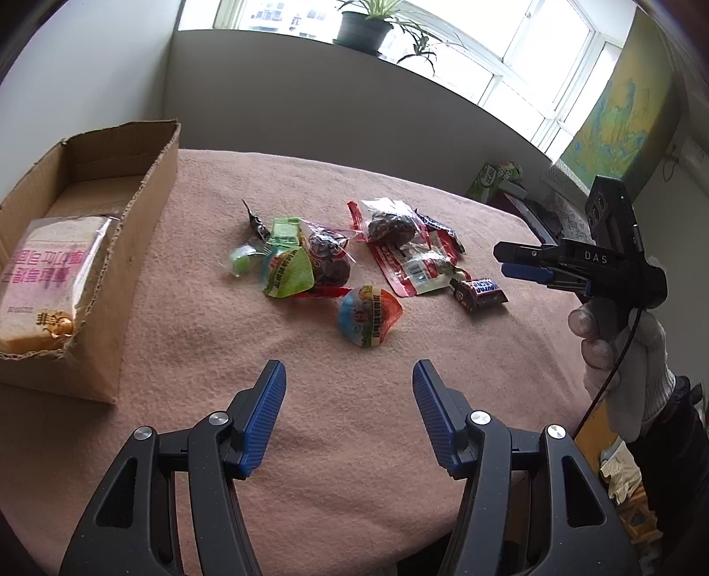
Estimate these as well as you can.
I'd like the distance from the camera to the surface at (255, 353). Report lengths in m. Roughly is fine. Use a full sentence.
The surface at (255, 353) sits 0.15 m from the camera.
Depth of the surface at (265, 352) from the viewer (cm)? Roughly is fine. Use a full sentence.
The camera sees the surface at (265, 352) at a depth of 16 cm.
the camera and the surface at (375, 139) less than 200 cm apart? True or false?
True
